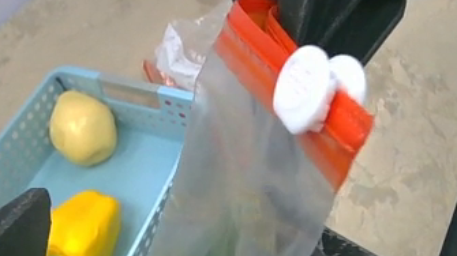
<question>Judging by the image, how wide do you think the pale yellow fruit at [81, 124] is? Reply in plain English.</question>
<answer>Probably around 8.0cm.</answer>
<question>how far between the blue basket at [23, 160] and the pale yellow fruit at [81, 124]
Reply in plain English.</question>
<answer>Best guess: 8.5cm.</answer>
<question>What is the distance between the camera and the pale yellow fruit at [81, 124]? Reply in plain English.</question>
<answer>Maybe 59.2cm.</answer>
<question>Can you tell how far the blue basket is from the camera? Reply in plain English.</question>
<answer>Somewhere near 61.4cm.</answer>
